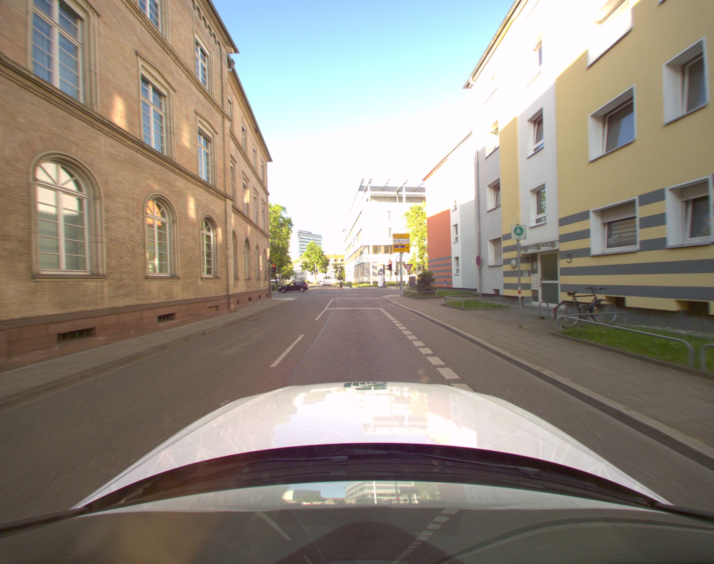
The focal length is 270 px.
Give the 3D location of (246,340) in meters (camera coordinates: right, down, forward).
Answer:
(-3.23, 1.65, 7.44)

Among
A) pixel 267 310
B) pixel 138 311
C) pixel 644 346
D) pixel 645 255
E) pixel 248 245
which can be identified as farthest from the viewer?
pixel 248 245

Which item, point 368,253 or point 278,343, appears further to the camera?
point 368,253

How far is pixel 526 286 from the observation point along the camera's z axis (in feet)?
37.0

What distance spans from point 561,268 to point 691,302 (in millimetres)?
3236

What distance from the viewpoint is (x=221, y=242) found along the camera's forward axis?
13236mm

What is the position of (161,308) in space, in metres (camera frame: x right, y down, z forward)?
(-6.79, 0.92, 9.04)

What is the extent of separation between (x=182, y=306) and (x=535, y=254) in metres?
14.2

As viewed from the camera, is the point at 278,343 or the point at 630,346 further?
the point at 278,343

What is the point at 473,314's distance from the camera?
1020 cm

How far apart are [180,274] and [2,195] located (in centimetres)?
517

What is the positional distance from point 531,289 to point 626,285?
14.0ft

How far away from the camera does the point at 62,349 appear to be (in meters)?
5.97

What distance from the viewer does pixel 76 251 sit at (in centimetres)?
710

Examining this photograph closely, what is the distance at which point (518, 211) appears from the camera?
11338 mm

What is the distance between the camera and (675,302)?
607 cm

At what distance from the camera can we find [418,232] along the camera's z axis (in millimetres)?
44002

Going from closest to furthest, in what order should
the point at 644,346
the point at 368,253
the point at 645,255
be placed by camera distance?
the point at 644,346 → the point at 645,255 → the point at 368,253

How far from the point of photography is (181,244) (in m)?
10.2

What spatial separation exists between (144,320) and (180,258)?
2.77 metres

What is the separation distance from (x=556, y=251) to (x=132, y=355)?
13.3 m

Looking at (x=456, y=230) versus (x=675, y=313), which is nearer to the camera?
(x=675, y=313)

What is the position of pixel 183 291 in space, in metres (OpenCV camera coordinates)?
(-6.87, 0.43, 10.28)
